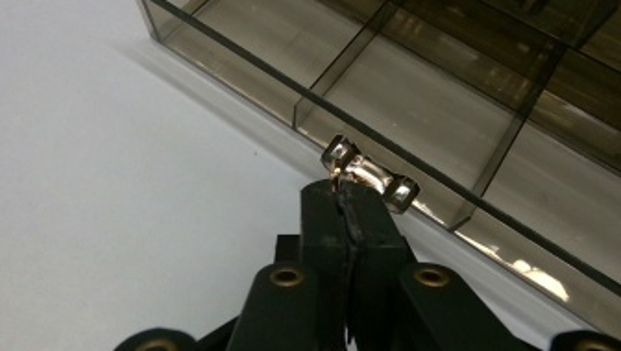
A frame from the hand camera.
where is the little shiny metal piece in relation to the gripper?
it's held between the tips of the black gripper jaws.
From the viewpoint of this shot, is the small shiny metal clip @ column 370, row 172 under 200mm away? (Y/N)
Y
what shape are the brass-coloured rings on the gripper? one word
round
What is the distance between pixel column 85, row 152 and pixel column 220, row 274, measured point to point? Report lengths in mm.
71mm
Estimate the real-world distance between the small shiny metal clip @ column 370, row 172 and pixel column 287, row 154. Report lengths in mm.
36mm
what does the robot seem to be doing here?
it seems to be moving a small part to or from a divided container.
